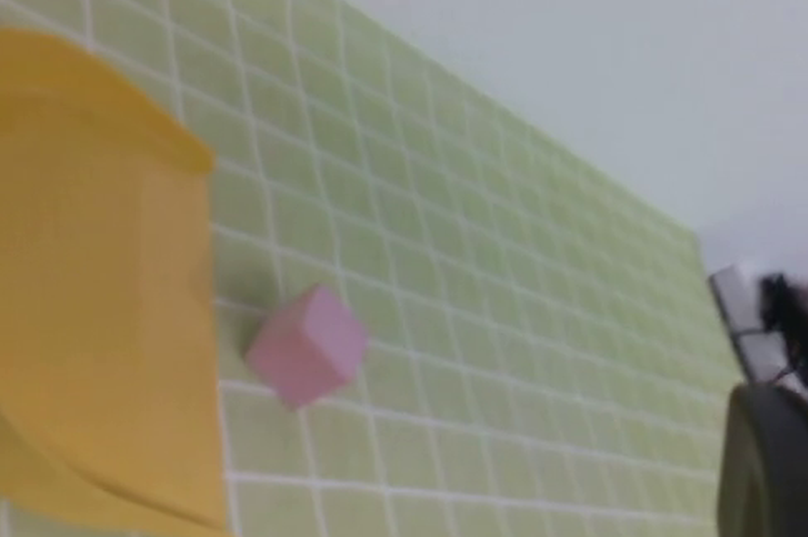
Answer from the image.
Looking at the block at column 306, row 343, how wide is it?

49 mm

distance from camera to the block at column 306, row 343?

428 mm

